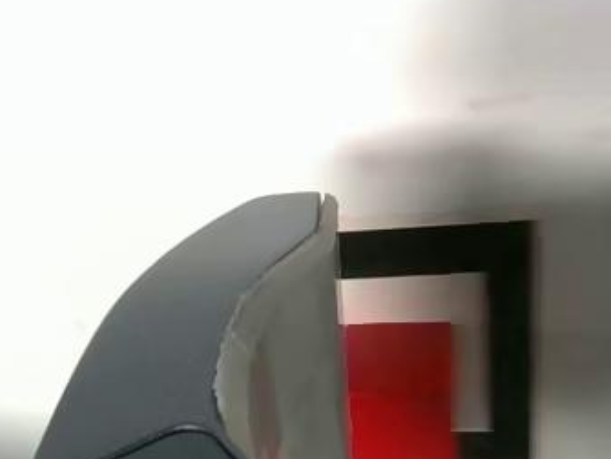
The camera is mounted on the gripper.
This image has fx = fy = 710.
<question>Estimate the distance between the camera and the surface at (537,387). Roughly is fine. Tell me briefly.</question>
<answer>Estimated at 254 mm.</answer>
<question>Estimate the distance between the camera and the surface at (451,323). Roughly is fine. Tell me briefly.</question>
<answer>Estimated at 248 mm.</answer>
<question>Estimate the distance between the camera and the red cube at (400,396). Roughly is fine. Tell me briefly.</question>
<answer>Estimated at 219 mm.</answer>
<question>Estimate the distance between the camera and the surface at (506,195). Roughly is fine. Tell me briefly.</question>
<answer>Estimated at 224 mm.</answer>
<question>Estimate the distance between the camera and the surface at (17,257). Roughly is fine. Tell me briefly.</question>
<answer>Estimated at 265 mm.</answer>
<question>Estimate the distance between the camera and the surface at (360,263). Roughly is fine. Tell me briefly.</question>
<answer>Estimated at 243 mm.</answer>
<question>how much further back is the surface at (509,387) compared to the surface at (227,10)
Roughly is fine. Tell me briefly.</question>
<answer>by 43 mm</answer>
